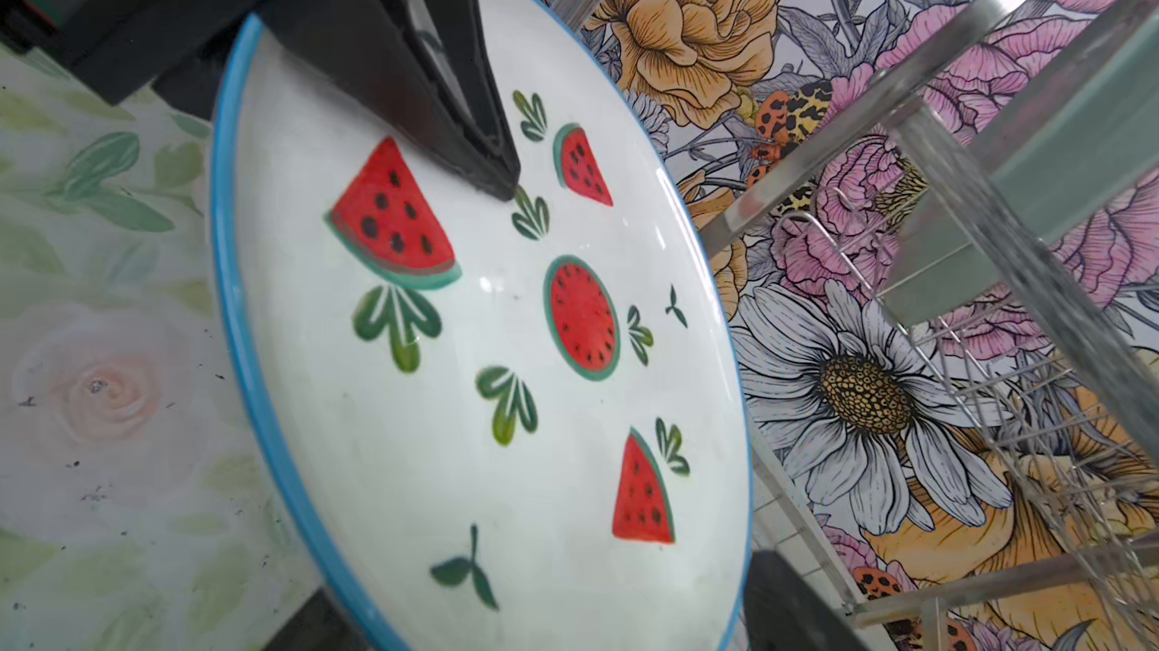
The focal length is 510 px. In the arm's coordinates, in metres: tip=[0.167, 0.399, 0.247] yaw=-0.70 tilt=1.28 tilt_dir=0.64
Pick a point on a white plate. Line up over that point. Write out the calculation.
White plate: pixel (584, 618)
Going straight down, the gripper lands at: (510, 601)
Error right in the picture ~ 0.025 m
Error up in the picture ~ 0.001 m
Picture right, in the arm's axes = (cos(yaw), sin(yaw)) = (cos(-0.70), sin(-0.70)) = (0.765, -0.644)
Picture up, in the arm's axes = (-sin(yaw), cos(yaw)) = (0.644, 0.765)
Move = error right * picture right + error up * picture up = 0.025 * (0.765, -0.644) + 0.001 * (0.644, 0.765) = (0.020, -0.015) m
Goal = tip + move = (0.167, 0.399) + (0.020, -0.015) = (0.187, 0.384) m
Distance to move = sqrt(0.020**2 + (-0.015)**2) = 0.025 m
Lined up before the move (within 0.02 m)? 0.025 >= 0.02, so no
